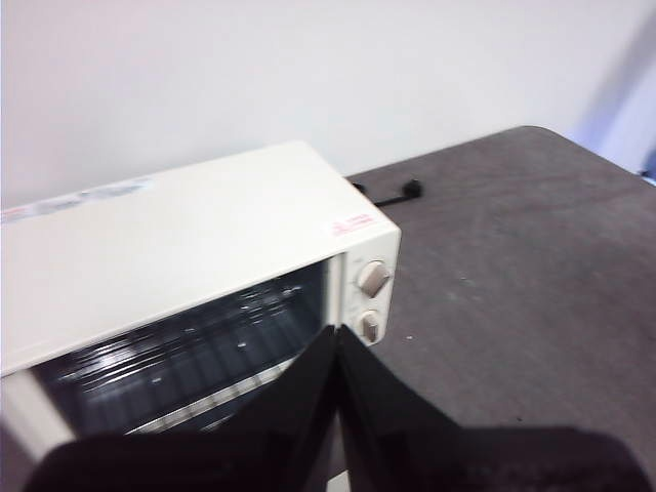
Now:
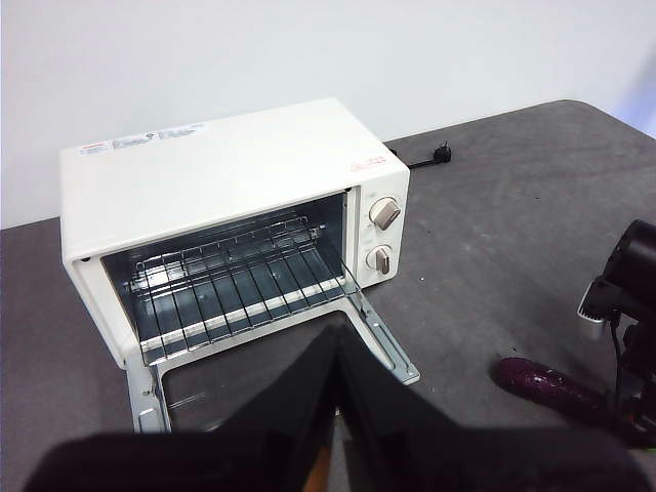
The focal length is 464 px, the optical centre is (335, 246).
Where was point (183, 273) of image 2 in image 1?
[135, 352]
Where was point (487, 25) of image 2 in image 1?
[453, 54]
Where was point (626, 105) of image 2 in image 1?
[581, 127]
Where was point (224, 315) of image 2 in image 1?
[187, 406]
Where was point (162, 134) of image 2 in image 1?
[100, 193]
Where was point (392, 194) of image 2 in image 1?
[380, 257]
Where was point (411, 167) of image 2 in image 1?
[383, 206]
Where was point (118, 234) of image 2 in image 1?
[48, 339]
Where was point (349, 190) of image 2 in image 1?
[332, 257]
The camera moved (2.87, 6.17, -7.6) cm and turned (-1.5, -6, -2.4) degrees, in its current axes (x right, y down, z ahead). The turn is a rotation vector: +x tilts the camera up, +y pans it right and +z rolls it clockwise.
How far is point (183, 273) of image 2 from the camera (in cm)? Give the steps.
Match in image 1: (135, 352)
Lens distortion: small
With the camera's turn undone = (135, 352) rotated by (1.5, 6, 2.4) degrees = (187, 328)
Shift in y = 328 − 273 = 55 px
Pixels from centre = 328 − 246 = 82 px
Depth = (focal length × move down − pixels from centre × move ahead) ÷ shift = (464 × 6.17 − 82 × (-7.6)) ÷ 55 = (2862.88 − (-623.2)) ÷ 55 = 3486.08 ÷ 55 = 63.4 cm
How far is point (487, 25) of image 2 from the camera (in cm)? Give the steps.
Match in image 1: (453, 54)
Lens distortion: small
With the camera's turn undone = (453, 54) rotated by (1.5, 6, 2.4) degrees = (517, 39)
Shift in x = 517 − 487 = 30 px
Pixels from centre = 517 − 335 = 182 px
Depth = (focal length × move right − pixels from centre × move ahead) ÷ shift = (464 × 2.87 − 182 × (-7.6)) ÷ 30 = (1331.68 − (-1383.2)) ÷ 30 = 2714.88 ÷ 30 = 90.5 cm
